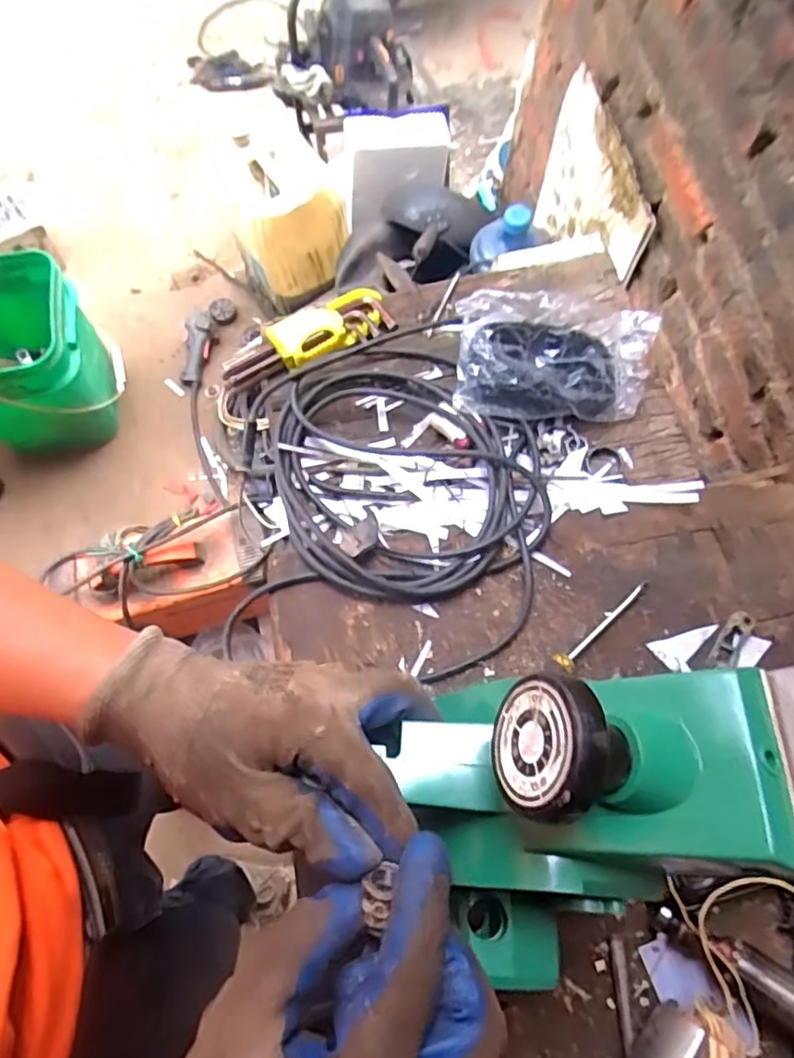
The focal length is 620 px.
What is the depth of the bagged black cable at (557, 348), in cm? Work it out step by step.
Opposite edges: (458, 353), (647, 360)
True size ≈ 17.5 cm
Size in the image = sqrt((647 - 458)^2 + (360 - 353)^2) = 189 px
Depth = focal length * true size / size in the image = 620 * 17.5 / 189 = 57.4 cm
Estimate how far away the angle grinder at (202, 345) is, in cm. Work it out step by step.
Opposite edges: (229, 299), (183, 386)
True size ≈ 25.3 cm
Size in the image = sqrt((229 - 183)^2 + (386 - 299)^2) = 98 px
Depth = focal length * true size / size in the image = 620 * 25.3 / 98 = 160.1 cm
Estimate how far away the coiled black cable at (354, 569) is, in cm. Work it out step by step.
Opposite edges: (242, 476), (541, 476)
True size ≈ 26.3 cm
Size in the image = 541 - 242 = 299 px
Depth = focal length * true size / size in the image = 620 * 26.3 / 299 = 54.5 cm
